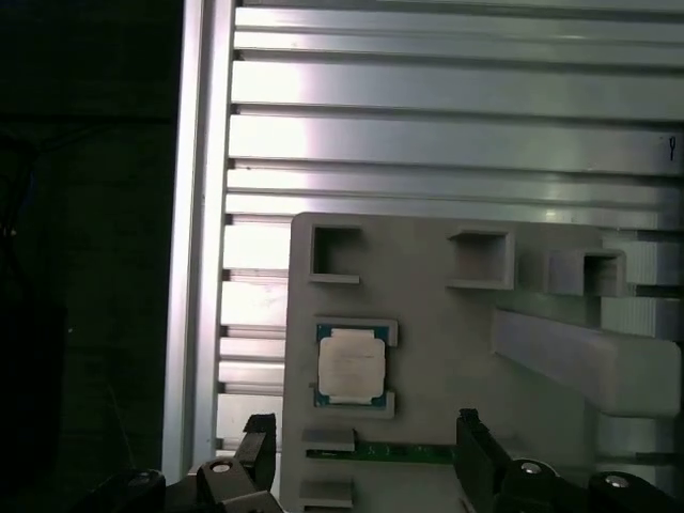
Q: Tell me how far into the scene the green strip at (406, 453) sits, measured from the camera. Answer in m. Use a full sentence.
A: Seen from the camera, the green strip at (406, 453) lies at a depth of 0.277 m.
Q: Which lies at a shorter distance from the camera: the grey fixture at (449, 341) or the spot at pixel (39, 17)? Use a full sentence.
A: Between the grey fixture at (449, 341) and the spot at pixel (39, 17), the one closer to the camera is the grey fixture at (449, 341).
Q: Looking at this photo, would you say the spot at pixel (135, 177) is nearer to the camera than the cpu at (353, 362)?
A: no
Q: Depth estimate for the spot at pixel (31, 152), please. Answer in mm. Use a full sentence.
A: The spot at pixel (31, 152) is at a depth of 1043 mm.
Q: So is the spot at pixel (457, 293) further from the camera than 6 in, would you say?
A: yes
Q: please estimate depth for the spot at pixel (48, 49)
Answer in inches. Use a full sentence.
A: In this image, the depth of the spot at pixel (48, 49) is roughly 45.1 in.
